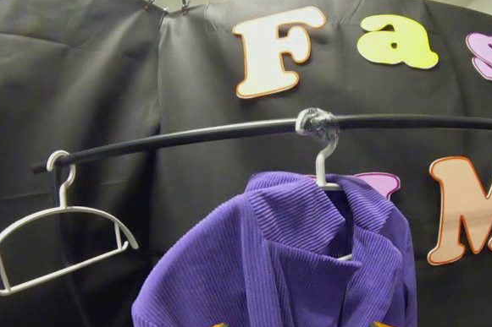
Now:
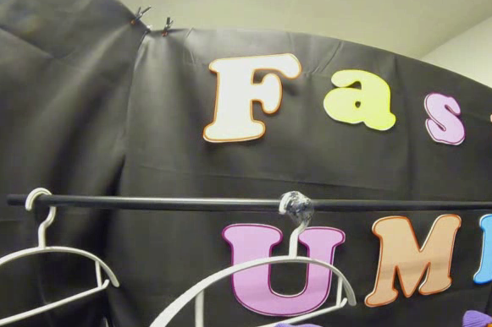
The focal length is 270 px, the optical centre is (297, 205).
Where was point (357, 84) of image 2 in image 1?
[389, 27]
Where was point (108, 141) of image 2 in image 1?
[141, 112]
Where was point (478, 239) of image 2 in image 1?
out of view
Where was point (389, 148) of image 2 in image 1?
[436, 86]
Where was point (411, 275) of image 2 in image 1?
[478, 227]
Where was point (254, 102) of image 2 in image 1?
[283, 54]
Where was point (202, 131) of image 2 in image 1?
[235, 89]
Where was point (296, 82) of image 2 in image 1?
[324, 31]
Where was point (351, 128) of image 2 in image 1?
[392, 69]
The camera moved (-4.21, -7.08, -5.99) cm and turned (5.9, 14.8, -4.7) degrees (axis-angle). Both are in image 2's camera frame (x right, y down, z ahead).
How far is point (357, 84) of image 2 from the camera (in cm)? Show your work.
Match in image 1: (389, 27)
Lens distortion: too large to triangulate
Depth by eye ≈ 74.1 cm
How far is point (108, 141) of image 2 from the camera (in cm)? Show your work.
Match in image 1: (141, 112)
Lens distortion: too large to triangulate
Depth by eye ≈ 54.3 cm
